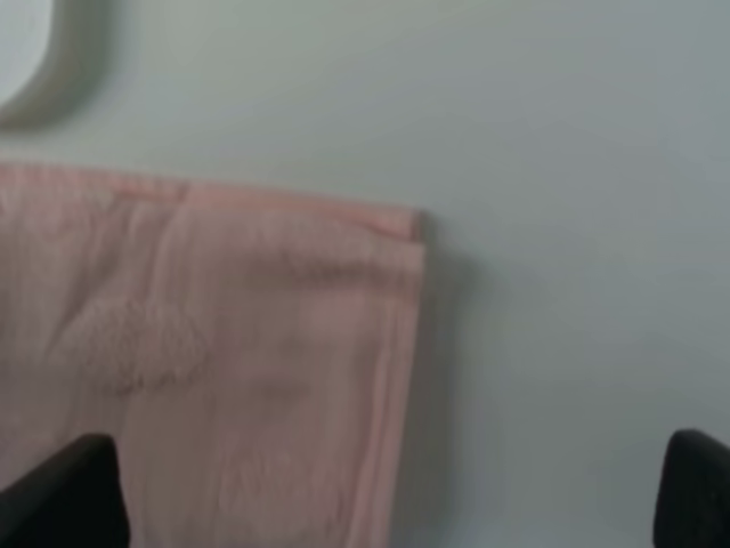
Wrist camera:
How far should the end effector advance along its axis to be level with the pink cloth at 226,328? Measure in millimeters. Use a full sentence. The forward distance from the fingertips along the gripper's pointing direction to the pink cloth at 226,328 is 104 millimeters.
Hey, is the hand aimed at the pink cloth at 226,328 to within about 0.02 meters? No.
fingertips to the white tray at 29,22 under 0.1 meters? No.
